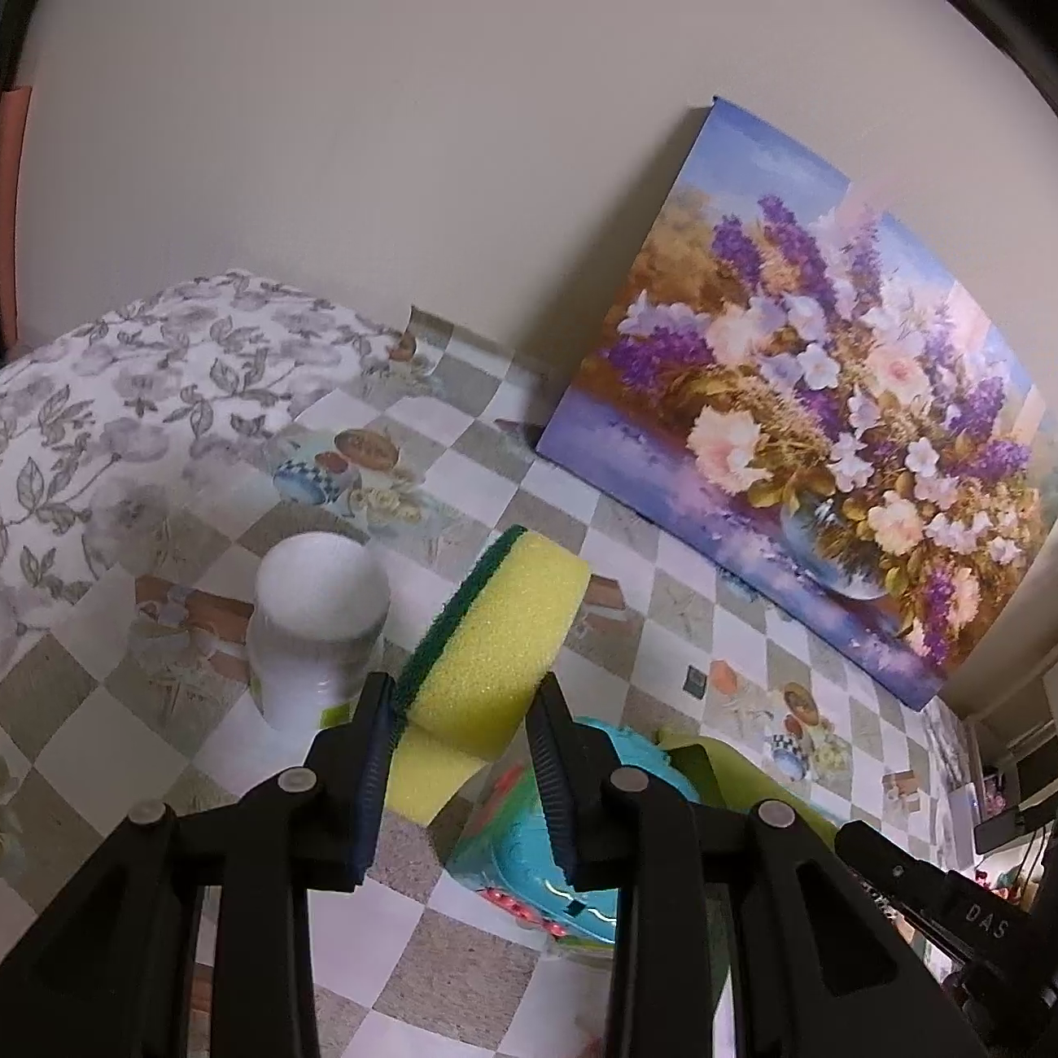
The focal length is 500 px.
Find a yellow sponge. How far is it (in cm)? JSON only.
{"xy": [469, 681], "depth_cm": 11.2}
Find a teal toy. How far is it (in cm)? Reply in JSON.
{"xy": [500, 857], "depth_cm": 15.1}
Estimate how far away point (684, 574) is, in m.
0.406
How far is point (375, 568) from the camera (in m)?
0.186
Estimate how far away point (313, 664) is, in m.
0.170
